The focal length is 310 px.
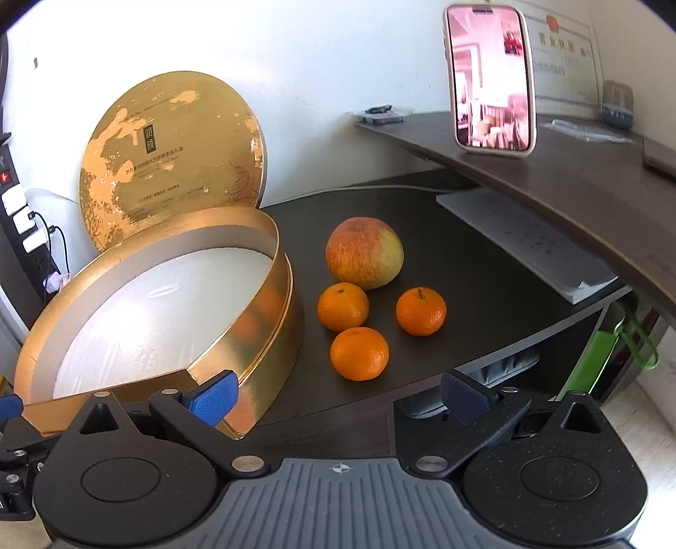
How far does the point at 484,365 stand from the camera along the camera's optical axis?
0.26 meters

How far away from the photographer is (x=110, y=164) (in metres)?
0.40

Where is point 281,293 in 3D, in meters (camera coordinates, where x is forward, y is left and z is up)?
(0.256, 0.050, 0.001)

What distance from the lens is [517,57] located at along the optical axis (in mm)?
197

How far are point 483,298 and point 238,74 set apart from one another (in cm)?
53.3

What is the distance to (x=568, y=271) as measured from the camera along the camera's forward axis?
0.30 meters

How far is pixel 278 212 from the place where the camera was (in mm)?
559

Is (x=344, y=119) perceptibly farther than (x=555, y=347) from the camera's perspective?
Yes

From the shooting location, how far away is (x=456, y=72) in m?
0.23

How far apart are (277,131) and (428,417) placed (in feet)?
1.85

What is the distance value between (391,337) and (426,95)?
528mm

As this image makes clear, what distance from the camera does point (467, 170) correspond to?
0.25 metres

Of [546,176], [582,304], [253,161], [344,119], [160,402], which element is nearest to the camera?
[160,402]

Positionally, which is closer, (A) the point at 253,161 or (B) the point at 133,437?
(B) the point at 133,437

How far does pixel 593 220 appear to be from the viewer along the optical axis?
5.87 inches

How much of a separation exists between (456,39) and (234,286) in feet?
1.21

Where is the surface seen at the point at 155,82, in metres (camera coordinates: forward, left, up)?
(0.364, 0.311, 0.353)

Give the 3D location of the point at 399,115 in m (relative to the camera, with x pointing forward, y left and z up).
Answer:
(0.463, -0.094, 0.301)

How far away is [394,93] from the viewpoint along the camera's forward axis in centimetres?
52.3

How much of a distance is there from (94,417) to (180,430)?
0.03 meters

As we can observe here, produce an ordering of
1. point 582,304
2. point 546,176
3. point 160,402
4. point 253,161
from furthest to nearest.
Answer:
point 253,161
point 582,304
point 546,176
point 160,402

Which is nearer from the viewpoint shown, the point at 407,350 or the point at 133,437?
the point at 133,437

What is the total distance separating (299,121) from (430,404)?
1.773 feet
